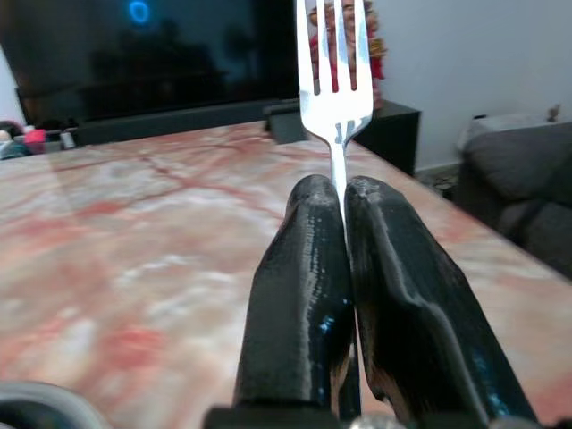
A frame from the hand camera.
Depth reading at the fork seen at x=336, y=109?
4.6 inches

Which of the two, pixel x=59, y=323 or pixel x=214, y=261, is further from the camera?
Pixel x=214, y=261

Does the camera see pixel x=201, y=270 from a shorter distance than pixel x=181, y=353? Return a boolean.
False

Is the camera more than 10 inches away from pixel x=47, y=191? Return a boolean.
True

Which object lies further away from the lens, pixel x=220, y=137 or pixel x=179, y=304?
Pixel x=220, y=137

